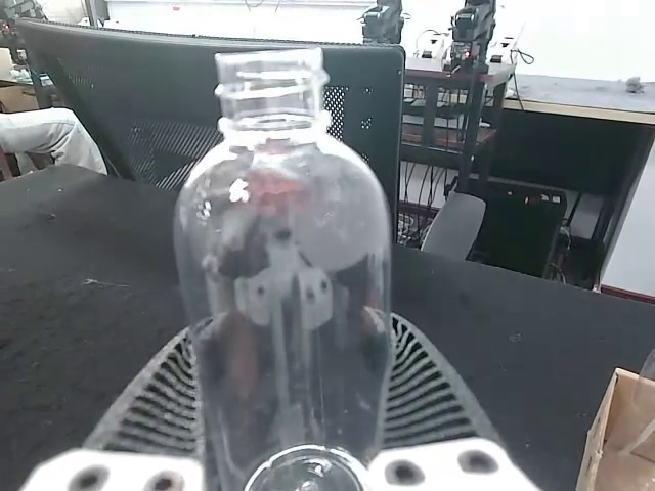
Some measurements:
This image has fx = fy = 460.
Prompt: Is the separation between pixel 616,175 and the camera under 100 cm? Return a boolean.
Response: false

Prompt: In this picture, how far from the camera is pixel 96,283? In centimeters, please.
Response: about 45 cm

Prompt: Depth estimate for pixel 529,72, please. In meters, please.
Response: about 1.40 m

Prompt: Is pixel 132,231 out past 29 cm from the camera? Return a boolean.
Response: true

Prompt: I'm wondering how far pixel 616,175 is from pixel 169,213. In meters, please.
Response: about 1.27 m

